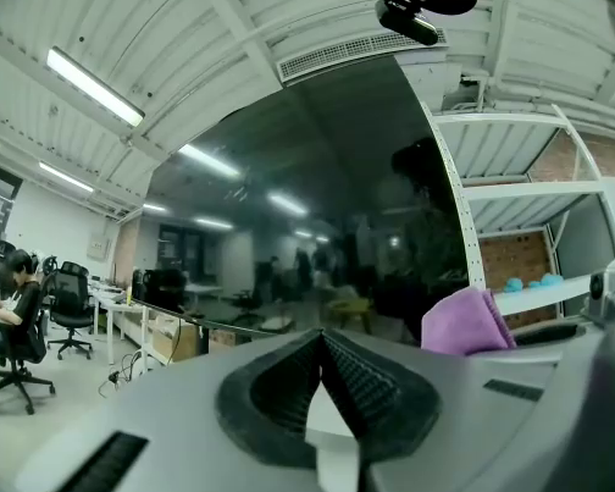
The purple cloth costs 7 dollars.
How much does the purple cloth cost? The purple cloth costs 7 dollars.
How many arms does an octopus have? An octopus has eight arms.
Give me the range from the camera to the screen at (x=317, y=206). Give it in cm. 35.5 centimeters
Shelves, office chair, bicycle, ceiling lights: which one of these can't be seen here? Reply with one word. Bicycle
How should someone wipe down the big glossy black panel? Gently, with a soft, dry cloth.
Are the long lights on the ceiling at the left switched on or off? The ceiling lights are switched on.
